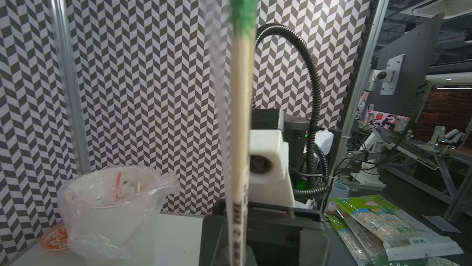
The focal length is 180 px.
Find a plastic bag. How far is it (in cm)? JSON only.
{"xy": [109, 223], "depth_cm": 36.9}
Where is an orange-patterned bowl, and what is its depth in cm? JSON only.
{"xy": [53, 241], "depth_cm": 49.8}
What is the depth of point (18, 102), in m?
0.48
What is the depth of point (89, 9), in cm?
55.7
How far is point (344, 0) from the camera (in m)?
0.57
